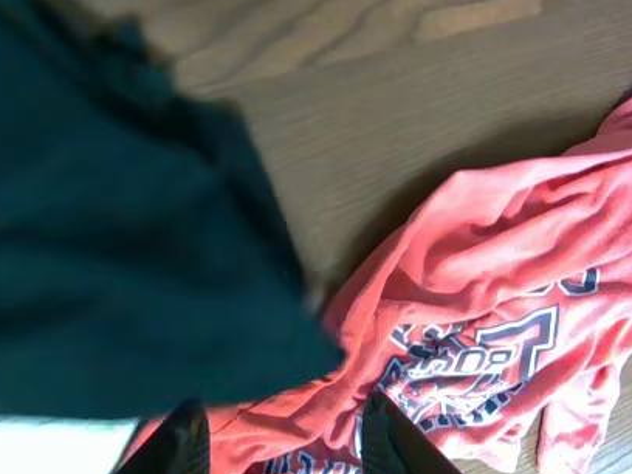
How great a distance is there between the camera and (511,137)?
36.6 centimetres

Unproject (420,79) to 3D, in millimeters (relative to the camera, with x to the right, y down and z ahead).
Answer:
(68, -103, 336)

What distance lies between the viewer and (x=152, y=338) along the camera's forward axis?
0.922 feet

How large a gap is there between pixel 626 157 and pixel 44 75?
1.255 feet

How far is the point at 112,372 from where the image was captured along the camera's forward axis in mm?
280

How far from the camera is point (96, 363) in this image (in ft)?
0.907

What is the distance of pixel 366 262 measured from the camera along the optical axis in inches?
12.94

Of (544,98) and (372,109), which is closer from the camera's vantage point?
(372,109)

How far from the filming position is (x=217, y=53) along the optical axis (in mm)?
288

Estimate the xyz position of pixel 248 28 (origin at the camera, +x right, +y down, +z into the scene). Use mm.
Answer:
(-40, -121, 293)

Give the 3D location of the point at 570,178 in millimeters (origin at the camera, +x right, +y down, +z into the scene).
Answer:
(176, -40, 361)

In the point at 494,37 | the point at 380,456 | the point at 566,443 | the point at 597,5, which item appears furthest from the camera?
the point at 566,443

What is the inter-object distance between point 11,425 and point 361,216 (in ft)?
0.802

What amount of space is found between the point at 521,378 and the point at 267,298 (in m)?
0.197

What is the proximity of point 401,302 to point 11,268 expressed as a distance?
226 millimetres

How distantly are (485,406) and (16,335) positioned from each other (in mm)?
303

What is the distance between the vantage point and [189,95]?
285mm

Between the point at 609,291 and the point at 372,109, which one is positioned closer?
the point at 372,109

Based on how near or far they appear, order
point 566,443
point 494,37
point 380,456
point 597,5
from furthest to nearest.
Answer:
point 566,443 > point 597,5 > point 494,37 > point 380,456

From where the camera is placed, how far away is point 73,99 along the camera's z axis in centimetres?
26.1

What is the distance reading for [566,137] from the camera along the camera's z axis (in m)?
0.382

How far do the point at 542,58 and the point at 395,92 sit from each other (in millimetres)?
119

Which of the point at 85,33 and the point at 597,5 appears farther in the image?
the point at 597,5
